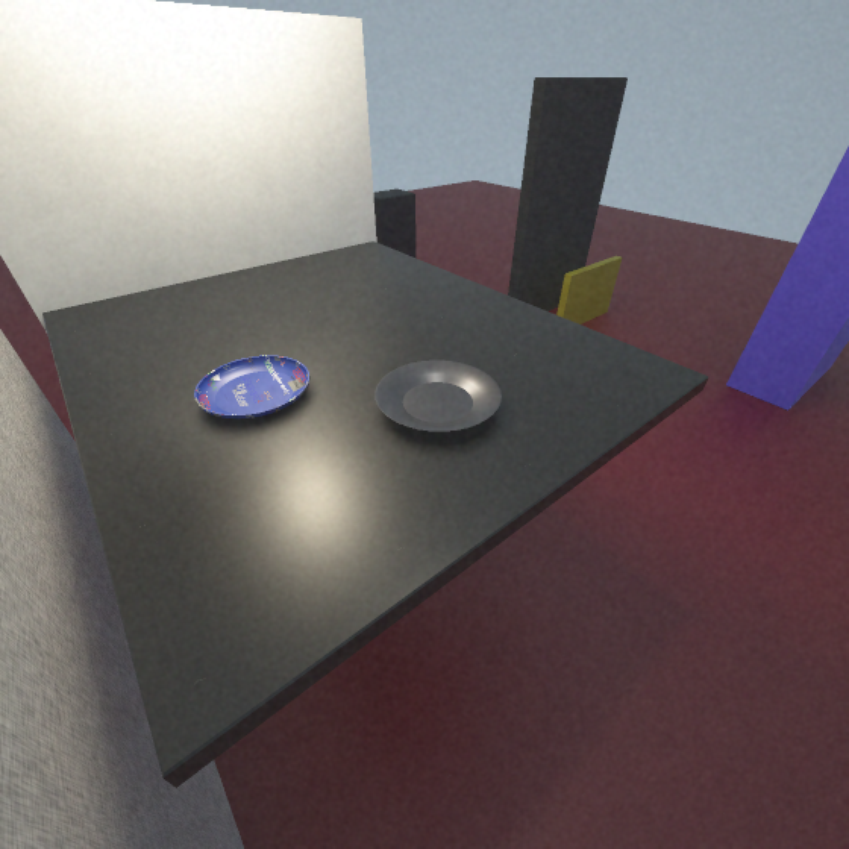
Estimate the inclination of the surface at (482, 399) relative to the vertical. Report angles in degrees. 66
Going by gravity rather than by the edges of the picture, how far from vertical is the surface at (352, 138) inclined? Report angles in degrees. 0
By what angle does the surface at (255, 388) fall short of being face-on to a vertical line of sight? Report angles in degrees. 0
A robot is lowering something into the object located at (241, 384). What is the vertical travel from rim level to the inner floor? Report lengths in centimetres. 1.6
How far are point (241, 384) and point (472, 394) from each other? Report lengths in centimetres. 36.1
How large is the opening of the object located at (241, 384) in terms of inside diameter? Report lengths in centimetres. 16.1
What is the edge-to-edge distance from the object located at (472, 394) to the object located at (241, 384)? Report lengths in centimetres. 10.5
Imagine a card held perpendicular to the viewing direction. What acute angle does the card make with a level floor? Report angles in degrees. 52
